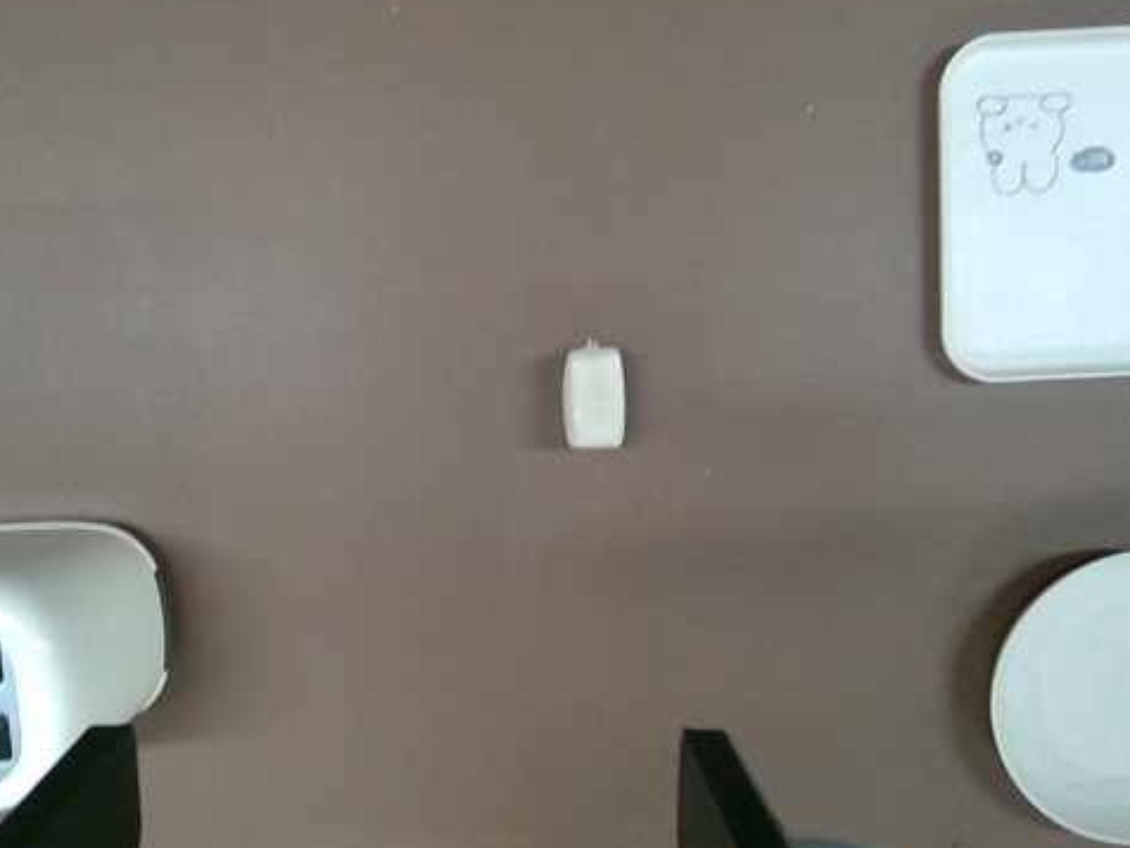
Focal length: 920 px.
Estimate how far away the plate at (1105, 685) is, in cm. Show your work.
Actual size ≈ 19.1 cm
Edge pixels: (1103, 559), (1103, 839)
Size in pixels = 839 - 559 = 280 px
Distance from the camera = focal length × actual size / size in pixels = 920 × 19.1 / 280 = 62.8 cm
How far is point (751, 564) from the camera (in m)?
0.619
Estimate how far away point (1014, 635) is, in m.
0.608
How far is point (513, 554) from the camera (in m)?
0.621
